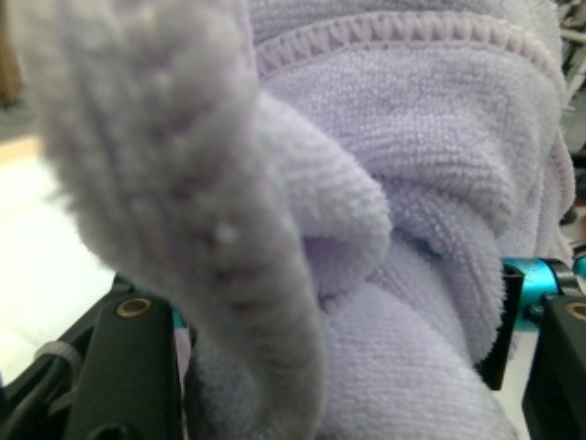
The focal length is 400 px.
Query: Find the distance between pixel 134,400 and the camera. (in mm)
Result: About 53 mm.
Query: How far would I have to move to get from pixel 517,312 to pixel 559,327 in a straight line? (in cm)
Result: About 1.4 cm.
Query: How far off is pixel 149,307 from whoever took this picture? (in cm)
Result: About 7.3 cm.
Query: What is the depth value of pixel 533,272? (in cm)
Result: About 8.1 cm.
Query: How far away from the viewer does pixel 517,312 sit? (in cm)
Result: About 8.0 cm.
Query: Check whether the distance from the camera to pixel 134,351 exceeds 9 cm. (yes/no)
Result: No.
